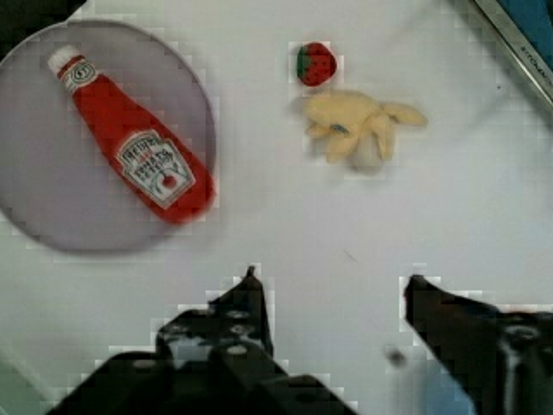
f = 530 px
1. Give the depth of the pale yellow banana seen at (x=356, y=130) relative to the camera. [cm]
54.0 centimeters.
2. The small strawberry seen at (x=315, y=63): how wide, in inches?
1.6 inches.
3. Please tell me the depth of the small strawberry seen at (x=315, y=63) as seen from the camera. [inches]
21.4 inches.
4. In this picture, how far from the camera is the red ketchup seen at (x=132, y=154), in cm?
49.2 centimeters.
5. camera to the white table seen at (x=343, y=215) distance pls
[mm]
560 millimeters.
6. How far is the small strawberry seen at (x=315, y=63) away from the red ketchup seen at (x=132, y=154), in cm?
20.9 centimeters.
